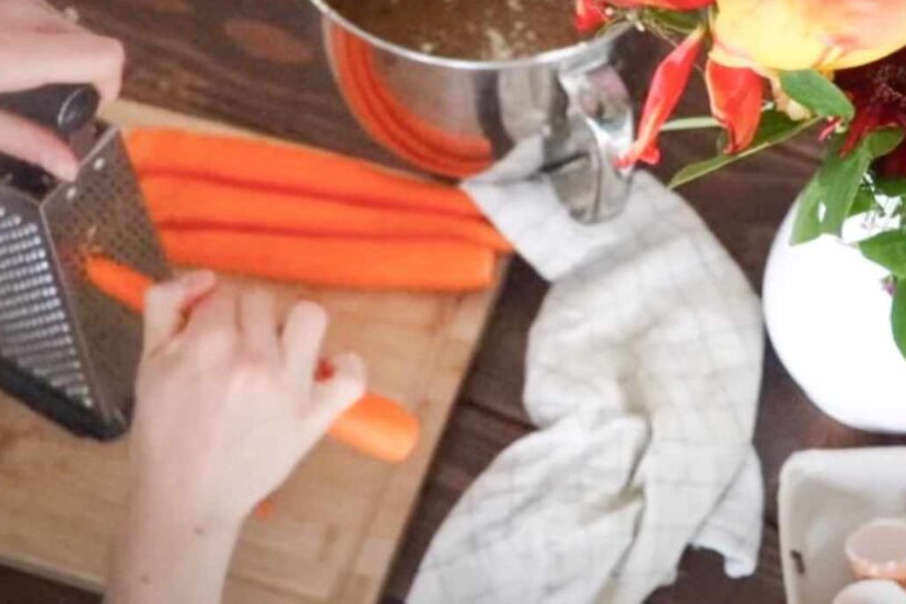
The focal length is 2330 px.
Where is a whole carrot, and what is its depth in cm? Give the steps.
Position in the image: (299, 215)
Edges: (143, 195), (510, 245)
Size in the image = sqrt((510 - 143)^2 + (245 - 195)^2) = 370 px
Actual size ≈ 18.9 cm
Distance = focal length * actual size / size in the image = 2330 * 18.9 / 370 = 119.0 cm
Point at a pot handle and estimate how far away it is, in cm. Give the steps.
Position in the image: (593, 144)
Edges: (589, 222), (600, 60)
Size in the image = sqrt((600 - 589)^2 + (222 - 60)^2) = 162 px
Actual size ≈ 7.9 cm
Distance = focal length * actual size / size in the image = 2330 * 7.9 / 162 = 113.6 cm
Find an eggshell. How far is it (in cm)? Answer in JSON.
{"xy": [892, 554], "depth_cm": 102.9}
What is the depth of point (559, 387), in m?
1.128
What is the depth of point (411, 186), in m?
1.196
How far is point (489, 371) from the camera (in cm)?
115.5
